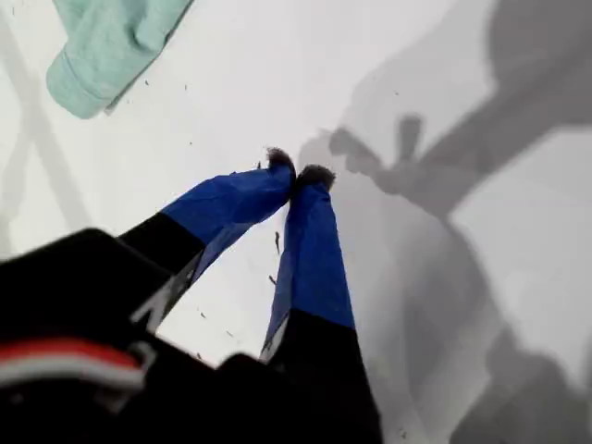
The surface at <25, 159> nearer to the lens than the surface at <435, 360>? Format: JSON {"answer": false}
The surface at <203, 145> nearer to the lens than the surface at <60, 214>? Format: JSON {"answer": true}
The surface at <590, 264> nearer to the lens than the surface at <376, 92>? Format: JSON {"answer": true}
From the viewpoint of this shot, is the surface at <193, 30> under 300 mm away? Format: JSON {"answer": true}
